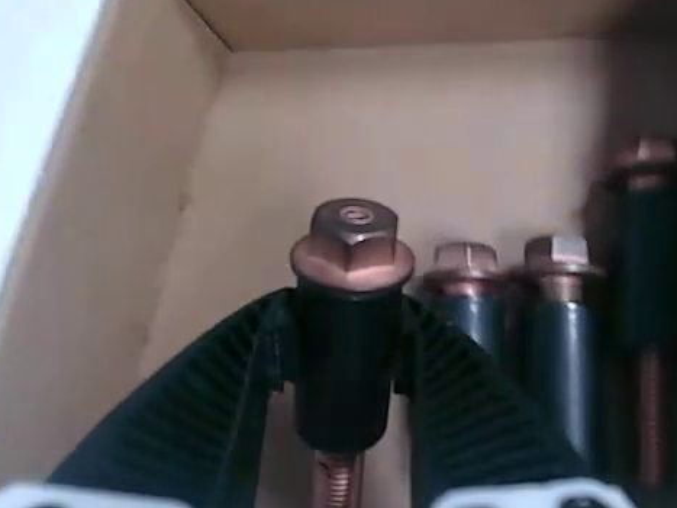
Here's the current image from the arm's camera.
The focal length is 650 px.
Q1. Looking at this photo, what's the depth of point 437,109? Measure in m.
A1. 0.193

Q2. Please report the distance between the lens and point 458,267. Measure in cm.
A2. 15.4

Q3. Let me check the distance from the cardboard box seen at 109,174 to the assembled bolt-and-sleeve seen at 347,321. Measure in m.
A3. 0.099

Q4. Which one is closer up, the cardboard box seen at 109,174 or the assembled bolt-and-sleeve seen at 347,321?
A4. assembled bolt-and-sleeve

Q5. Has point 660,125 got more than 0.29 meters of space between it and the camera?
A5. No

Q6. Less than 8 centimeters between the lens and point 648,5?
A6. No

